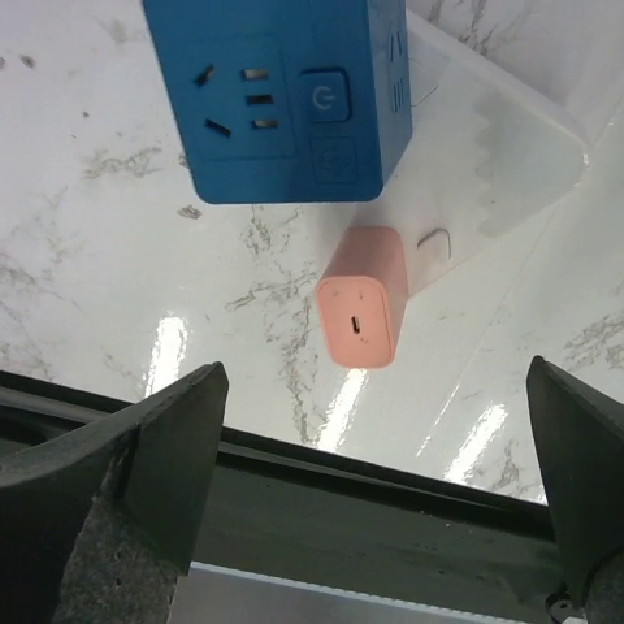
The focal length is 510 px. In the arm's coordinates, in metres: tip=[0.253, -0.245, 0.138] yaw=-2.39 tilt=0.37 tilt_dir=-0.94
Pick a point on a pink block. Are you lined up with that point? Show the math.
Pink block: at (363, 316)
Spot straight below the gripper: (372, 308)
Gap right in the image ≈ -0.003 m
Gap up in the image ≈ -0.004 m
Image right, in the arm's axes = (cos(yaw), sin(yaw)) = (cos(-2.39), sin(-2.39)) = (-0.731, -0.683)
Image up, in the arm's axes = (-sin(yaw), cos(yaw)) = (0.683, -0.731)
Move = gap right × image right + gap up × image up = -0.003 × (-0.731, -0.683) + (-0.004) × (0.683, -0.731) = (-0.001, 0.005) m
Goal = tip + move = (0.253, -0.245) + (-0.001, 0.005) = (0.252, -0.240) m
Distance to move = √((-0.001)² + 0.005²) = 0.005 m
Lined up (within 0.02 m)? 0.005 < 0.02, so yes
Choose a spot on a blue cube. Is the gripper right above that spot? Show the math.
Blue cube: at (285, 98)
Spot straight below the gripper: (372, 308)
Gap right in the image ≈ -0.022 m
Gap up in the image ≈ 0.074 m
Image right, in the arm's axes = (cos(yaw), sin(yaw)) = (cos(-2.39), sin(-2.39)) = (-0.731, -0.683)
Image up, in the arm's axes = (-sin(yaw), cos(yaw)) = (0.683, -0.731)
Move = gap right × image right + gap up × image up = -0.022 × (-0.731, -0.683) + 0.074 × (0.683, -0.731) = (0.067, -0.039) m
Goal = tip + move = (0.253, -0.245) + (0.067, -0.039) = (0.320, -0.284) m
Distance to move = √(0.067² + (-0.039)²) = 0.078 m
Lined up (within 0.02 m)? 0.078 ≥ 0.02, so no
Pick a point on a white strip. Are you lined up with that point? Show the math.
White strip: at (505, 130)
Spot straight below the gripper: (372, 308)
Gap right in the image ≈ 0.050 m
Gap up in the image ≈ 0.057 m
Image right, in the arm's axes = (cos(yaw), sin(yaw)) = (cos(-2.39), sin(-2.39)) = (-0.731, -0.683)
Image up, in the arm's axes = (-sin(yaw), cos(yaw)) = (0.683, -0.731)
Move = gap right × image right + gap up × image up = 0.050 × (-0.731, -0.683) + 0.057 × (0.683, -0.731) = (0.002, -0.076) m
Goal = tip + move = (0.253, -0.245) + (0.002, -0.076) = (0.255, -0.321) m
Distance to move = √(0.002² + (-0.076)²) = 0.076 m
Lined up (within 0.02 m)? 0.076 ≥ 0.02, so no
